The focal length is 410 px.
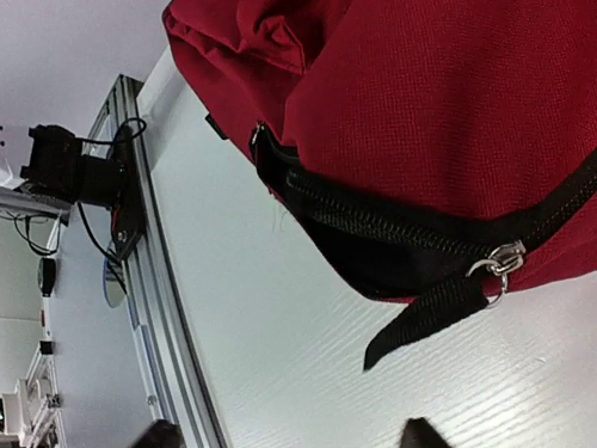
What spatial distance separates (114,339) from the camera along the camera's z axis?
483mm

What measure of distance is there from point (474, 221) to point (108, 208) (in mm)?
488

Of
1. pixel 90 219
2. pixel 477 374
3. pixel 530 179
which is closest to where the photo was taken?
pixel 530 179

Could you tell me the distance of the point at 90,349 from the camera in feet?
1.800

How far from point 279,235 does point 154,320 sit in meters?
0.191

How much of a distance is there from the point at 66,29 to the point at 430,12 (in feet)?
1.841

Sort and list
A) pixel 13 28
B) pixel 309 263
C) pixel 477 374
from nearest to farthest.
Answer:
pixel 477 374 < pixel 309 263 < pixel 13 28

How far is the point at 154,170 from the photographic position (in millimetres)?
487

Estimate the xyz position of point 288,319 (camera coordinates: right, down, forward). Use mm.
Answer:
(-7, 68, 289)

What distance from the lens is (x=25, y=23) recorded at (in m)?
0.437

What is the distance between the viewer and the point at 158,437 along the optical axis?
0.080 meters

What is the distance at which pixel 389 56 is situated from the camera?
116 mm

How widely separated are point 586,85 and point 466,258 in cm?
6.0

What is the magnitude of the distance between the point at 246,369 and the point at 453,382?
171 mm

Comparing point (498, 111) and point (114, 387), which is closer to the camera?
point (498, 111)

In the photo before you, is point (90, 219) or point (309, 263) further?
point (90, 219)

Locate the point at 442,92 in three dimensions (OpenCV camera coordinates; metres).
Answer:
(0.041, -0.037, 0.108)

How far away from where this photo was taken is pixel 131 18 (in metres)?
0.508

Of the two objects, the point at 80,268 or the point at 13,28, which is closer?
the point at 13,28

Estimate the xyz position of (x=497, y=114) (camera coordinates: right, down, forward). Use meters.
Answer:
(0.056, -0.031, 0.105)

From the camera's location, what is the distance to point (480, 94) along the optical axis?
4.17 inches

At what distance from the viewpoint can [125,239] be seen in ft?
1.524

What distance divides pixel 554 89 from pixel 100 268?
583mm
